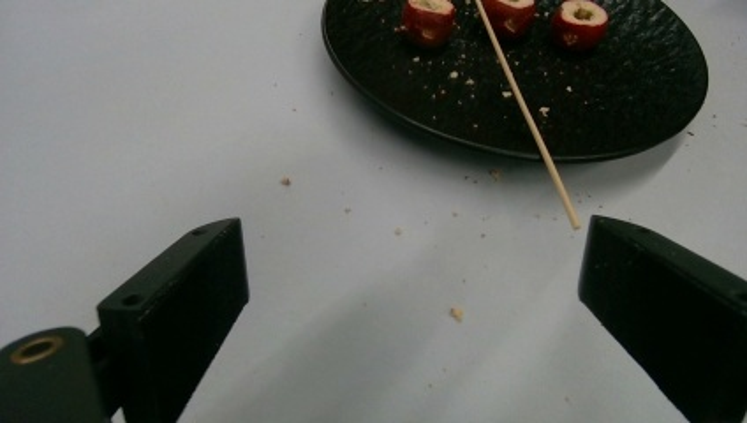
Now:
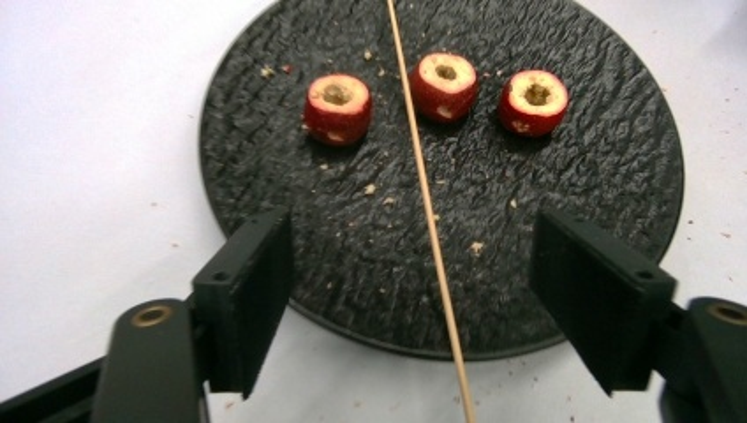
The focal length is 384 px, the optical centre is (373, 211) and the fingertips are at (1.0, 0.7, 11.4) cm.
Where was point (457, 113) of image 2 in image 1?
[519, 29]
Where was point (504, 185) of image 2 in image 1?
[560, 79]
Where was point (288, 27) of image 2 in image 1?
out of view
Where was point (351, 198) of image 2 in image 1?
[441, 79]
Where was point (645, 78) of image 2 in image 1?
[667, 12]
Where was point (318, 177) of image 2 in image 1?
[412, 65]
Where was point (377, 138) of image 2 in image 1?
[455, 47]
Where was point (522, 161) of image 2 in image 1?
[572, 65]
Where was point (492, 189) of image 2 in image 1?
[550, 80]
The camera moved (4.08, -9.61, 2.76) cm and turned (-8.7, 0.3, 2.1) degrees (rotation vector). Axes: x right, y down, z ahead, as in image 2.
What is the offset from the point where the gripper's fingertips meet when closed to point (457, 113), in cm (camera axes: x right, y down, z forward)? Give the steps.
Same point in image 1: (519, 29)
Lens distortion: small
Corrected for the turn = (519, 29) rotated by (8.7, -0.3, -2.1) degrees = (521, -54)
Shift in y = -54 - 113 = -167 px
Pixels from centre = -54 - 211 = -265 px
Depth = (focal length × move down - pixels from centre × move ahead) / shift = (384 × (-9.61) - (-265) × 2.76) / (-167) = (-3690.24 - (-731.4)) / (-167) = -2958.84 / (-167) = 17.7 cm
Right of the camera = (x - centre x) × depth / focal length = (457 - 373) × 17.7 / 384 = 3.9 cm
Down from the camera = (y - centre y) × depth / focal length = (113 - 211) × 17.7 / 384 = -4.5 cm
From the fingertips = (right, down, depth) - fingertips = (3.9, -4.5, 17.7) - (1.0, 0.7, 11.4) = (2.9, -5.2, 6.3) cm
Between the fingers? no
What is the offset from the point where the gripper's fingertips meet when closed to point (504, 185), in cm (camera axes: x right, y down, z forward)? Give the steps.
Same point in image 1: (560, 79)
Lens distortion: small
Corrected for the turn = (560, 79) rotated by (8.7, -0.3, -2.1) degrees = (564, 3)
Shift in y = 3 - 185 = -182 px
Pixels from centre = 3 - 211 = -208 px
Depth = (focal length × move down - pixels from centre × move ahead) / shift = (384 × (-9.61) - (-208) × 2.76) / (-182) = (-3690.24 - (-574.08)) / (-182) = -3116.16 / (-182) = 17.1 cm
Right of the camera = (x - centre x) × depth / focal length = (504 - 373) × 17.1 / 384 = 5.8 cm
Down from the camera = (y - centre y) × depth / focal length = (185 - 211) × 17.1 / 384 = -1.2 cm
From the fingertips = (right, down, depth) - fingertips = (5.8, -1.2, 17.1) - (1.0, 0.7, 11.4) = (4.8, -1.9, 5.7) cm
Between the fingers? no
